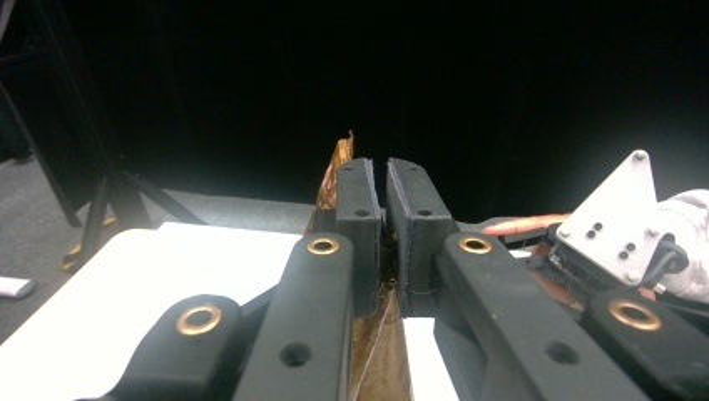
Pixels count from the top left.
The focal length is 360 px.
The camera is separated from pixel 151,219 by 1549 millimetres.
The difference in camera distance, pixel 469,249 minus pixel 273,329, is 21 millimetres.
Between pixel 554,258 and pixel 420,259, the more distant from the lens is pixel 554,258.
